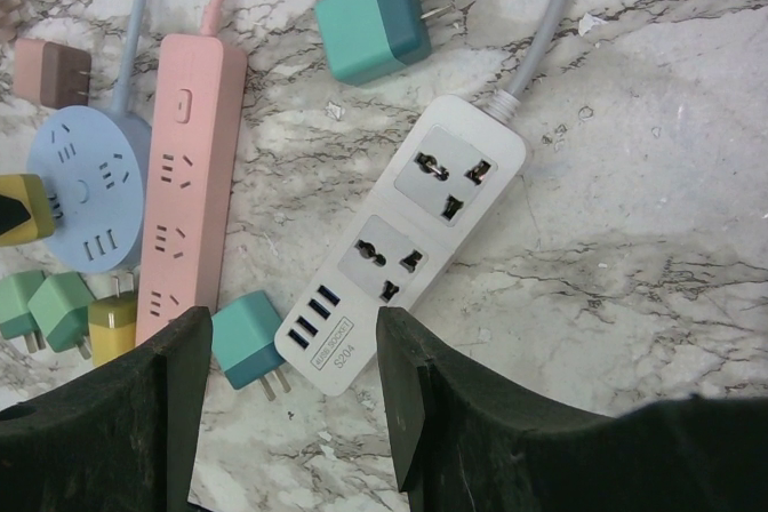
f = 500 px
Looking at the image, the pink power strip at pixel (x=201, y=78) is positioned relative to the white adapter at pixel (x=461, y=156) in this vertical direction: up.
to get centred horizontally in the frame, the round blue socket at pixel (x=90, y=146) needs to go right.
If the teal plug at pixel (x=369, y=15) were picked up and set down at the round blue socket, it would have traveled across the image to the left.
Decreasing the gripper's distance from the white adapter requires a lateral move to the right.
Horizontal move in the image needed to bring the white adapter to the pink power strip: left.
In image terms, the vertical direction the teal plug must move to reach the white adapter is down.
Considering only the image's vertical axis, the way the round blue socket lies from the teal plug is down.
